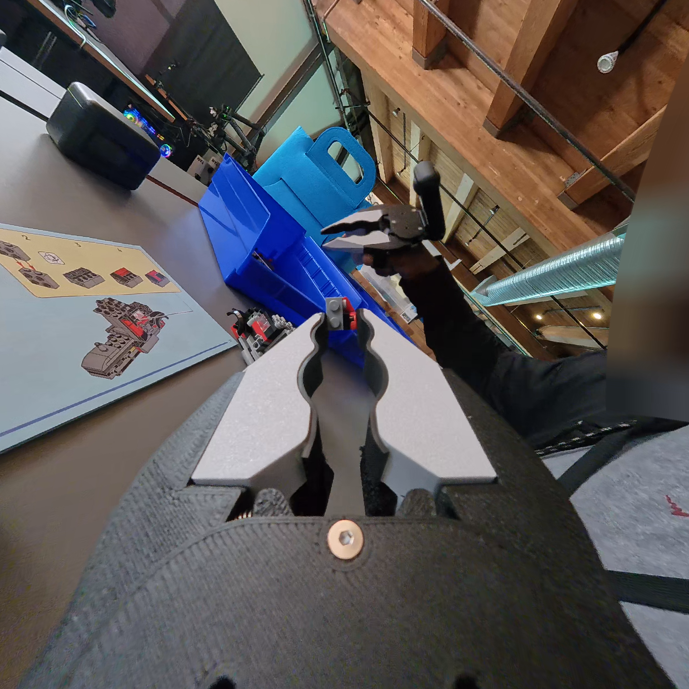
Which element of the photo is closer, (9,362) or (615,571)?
(9,362)

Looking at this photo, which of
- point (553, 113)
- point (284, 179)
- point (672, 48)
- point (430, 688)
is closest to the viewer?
point (430, 688)

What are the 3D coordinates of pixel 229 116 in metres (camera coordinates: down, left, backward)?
(-2.448, 1.236, -3.108)

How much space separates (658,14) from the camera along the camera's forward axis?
1.872 meters

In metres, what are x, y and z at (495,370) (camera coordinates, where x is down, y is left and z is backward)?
(0.044, -0.252, -0.484)

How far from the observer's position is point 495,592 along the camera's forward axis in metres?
0.044

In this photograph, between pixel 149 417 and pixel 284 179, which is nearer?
pixel 149 417

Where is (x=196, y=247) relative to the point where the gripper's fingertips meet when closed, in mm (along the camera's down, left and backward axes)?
(-109, 193, -222)

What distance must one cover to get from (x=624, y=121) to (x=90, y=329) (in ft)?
12.982

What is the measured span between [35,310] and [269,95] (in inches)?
226.28

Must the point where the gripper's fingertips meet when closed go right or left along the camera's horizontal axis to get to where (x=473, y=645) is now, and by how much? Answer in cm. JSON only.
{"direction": "right", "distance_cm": 1.7}

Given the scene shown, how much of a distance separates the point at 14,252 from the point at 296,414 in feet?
0.663

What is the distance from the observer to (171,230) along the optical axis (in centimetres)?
35.3

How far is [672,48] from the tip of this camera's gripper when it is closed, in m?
3.448

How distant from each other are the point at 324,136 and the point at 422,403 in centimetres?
78.9

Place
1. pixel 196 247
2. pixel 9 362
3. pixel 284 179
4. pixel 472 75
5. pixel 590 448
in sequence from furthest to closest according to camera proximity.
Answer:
pixel 472 75 → pixel 284 179 → pixel 196 247 → pixel 590 448 → pixel 9 362

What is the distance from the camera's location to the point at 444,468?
0.066m

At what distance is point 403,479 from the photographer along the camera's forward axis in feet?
0.225

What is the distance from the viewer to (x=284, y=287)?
1.254ft

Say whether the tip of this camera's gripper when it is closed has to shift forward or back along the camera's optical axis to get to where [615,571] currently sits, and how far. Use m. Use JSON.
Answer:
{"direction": "forward", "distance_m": 0.028}

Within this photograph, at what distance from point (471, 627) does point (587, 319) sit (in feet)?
21.010

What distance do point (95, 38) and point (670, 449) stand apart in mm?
3040

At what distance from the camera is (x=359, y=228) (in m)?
0.468

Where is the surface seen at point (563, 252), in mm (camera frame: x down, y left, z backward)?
(-997, -2372, -3130)

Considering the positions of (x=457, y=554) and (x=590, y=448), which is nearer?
(x=457, y=554)

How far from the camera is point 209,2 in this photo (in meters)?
3.044

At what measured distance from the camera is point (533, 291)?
4.095 m
